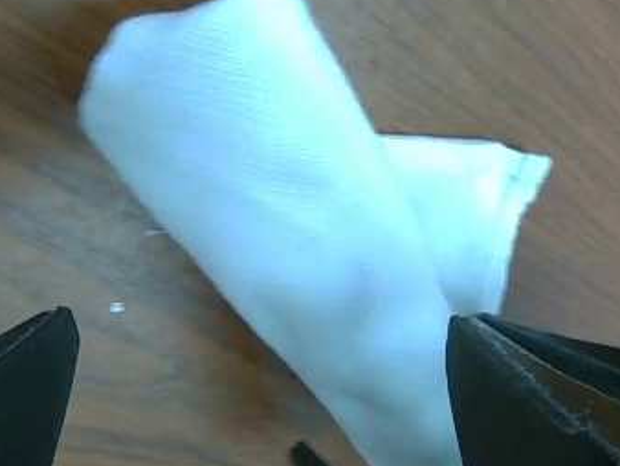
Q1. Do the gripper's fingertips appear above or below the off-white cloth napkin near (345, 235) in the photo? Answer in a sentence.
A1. In the photo, the gripper's fingertips are below the off-white cloth napkin near (345, 235).

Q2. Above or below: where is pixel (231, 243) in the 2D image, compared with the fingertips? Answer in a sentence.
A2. Pixel (231, 243) appears above the fingertips in the 2D image.

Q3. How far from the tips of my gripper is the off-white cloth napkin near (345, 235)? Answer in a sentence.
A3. The fingertips are 49 mm from the off-white cloth napkin near (345, 235).

